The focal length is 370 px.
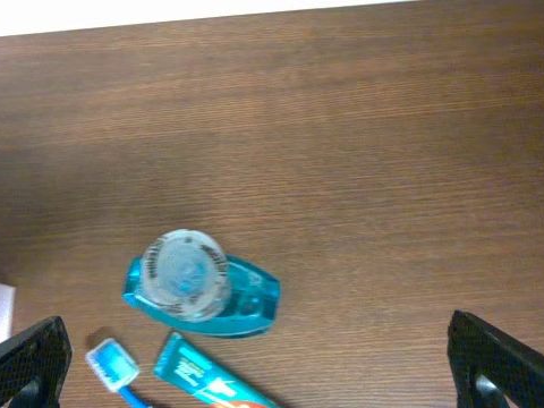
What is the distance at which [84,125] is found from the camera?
1.159 ft

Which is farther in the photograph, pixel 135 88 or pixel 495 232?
pixel 135 88

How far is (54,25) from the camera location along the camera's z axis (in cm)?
38.9

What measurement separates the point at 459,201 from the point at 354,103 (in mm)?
134

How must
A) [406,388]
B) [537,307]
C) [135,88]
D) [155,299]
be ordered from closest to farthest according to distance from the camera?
[155,299] → [406,388] → [537,307] → [135,88]

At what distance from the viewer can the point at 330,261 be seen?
0.32 meters

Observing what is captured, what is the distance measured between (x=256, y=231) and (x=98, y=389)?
0.17m

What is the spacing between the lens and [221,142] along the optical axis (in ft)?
1.15

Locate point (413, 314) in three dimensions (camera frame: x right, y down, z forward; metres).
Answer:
(0.112, 0.088, 0.302)

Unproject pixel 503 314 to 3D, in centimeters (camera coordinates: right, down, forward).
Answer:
(18.4, 8.8, 30.5)

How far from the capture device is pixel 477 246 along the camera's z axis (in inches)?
12.80

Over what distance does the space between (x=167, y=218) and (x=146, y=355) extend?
114 mm

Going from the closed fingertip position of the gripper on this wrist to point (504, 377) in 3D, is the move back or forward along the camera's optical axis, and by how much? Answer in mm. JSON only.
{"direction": "back", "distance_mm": 23}

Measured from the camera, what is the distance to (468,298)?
0.31 m

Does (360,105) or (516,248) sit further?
(360,105)

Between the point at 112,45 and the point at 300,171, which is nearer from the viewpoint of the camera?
the point at 300,171

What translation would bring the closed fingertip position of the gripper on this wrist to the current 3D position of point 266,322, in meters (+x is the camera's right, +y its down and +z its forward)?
(0.005, 0.021, 0.078)

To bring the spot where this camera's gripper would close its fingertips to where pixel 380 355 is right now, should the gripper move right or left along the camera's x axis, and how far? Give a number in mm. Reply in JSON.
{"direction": "right", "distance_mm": 90}

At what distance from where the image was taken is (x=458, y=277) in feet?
1.03

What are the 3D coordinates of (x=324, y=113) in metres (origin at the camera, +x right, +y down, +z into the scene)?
(0.051, -0.089, 0.368)

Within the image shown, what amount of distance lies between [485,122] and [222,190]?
26.4 cm

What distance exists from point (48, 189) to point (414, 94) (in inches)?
14.51

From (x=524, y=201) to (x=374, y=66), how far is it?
0.19 metres

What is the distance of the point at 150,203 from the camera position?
0.33 metres

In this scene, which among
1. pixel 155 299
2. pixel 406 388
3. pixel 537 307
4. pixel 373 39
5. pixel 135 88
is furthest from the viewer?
pixel 373 39

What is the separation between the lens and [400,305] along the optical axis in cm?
30.4

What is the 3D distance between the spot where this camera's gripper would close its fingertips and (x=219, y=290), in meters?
0.04
